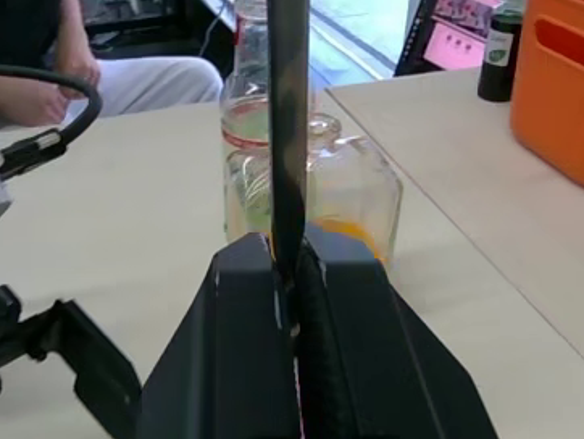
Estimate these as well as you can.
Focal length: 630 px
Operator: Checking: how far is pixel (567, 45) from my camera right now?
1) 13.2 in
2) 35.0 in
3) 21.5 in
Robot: 3) 21.5 in
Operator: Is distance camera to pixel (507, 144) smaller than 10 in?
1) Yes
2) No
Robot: 2) No
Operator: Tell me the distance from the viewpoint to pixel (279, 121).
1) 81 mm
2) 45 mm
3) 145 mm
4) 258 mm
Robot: 1) 81 mm
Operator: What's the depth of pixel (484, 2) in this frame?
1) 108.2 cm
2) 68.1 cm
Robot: 1) 108.2 cm
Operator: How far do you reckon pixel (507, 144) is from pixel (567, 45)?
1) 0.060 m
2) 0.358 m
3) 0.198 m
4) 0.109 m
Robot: 4) 0.109 m
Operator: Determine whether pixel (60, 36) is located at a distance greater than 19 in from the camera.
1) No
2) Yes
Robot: 2) Yes
